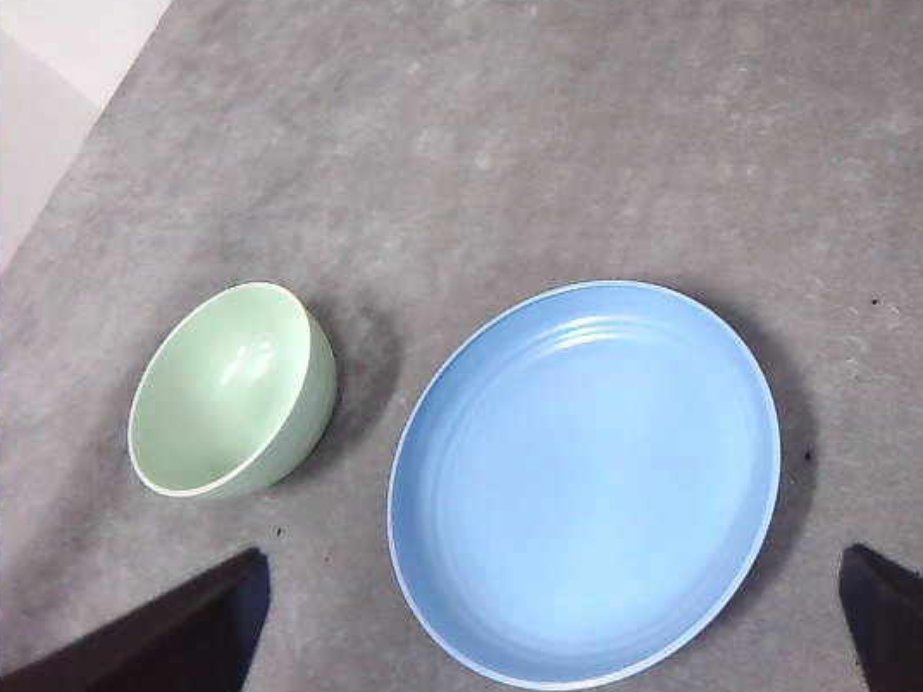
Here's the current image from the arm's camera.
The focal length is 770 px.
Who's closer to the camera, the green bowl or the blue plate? the blue plate
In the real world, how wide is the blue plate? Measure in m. 0.195 m
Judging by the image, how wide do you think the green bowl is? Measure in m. 0.132 m
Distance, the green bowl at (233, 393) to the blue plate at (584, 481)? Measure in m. 0.276 m
